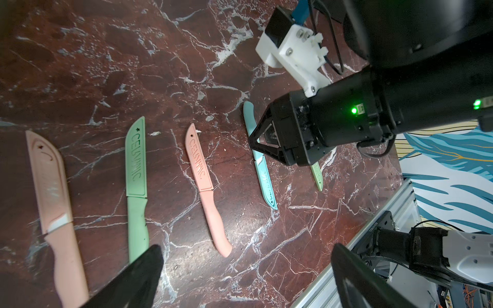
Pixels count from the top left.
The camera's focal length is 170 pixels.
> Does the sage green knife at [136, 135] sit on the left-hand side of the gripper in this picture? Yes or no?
yes
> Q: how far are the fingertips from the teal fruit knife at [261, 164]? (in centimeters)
The gap is 18.8 cm.
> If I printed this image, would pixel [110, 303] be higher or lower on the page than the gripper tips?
Pixel [110, 303] is lower in the image.
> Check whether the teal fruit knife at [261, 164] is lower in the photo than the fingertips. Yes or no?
No.
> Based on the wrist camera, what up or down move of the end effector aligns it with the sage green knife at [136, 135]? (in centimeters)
1.7 cm up in the tool frame.
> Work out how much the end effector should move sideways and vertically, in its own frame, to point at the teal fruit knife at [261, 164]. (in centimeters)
Move the gripper 2.4 cm right and 5.2 cm down.
